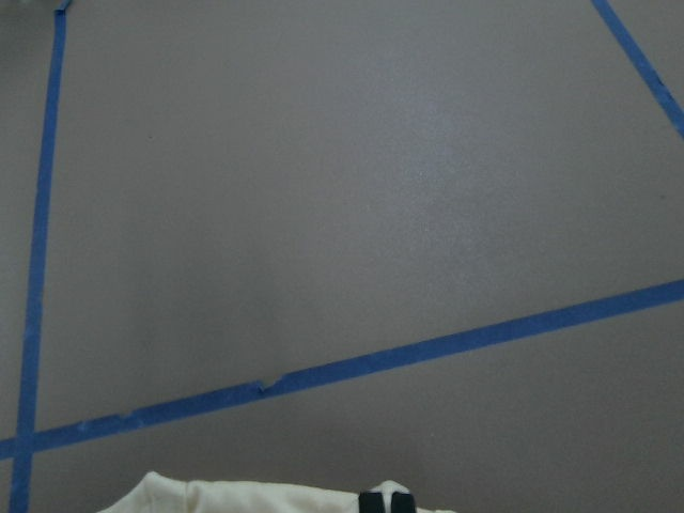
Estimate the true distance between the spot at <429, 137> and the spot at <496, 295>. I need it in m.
0.111
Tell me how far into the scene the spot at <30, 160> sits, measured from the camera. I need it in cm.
34.2
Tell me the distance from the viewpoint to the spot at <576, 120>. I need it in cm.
30.2
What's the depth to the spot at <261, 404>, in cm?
24.9
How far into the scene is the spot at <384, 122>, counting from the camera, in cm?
31.9
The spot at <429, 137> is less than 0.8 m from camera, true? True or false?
True
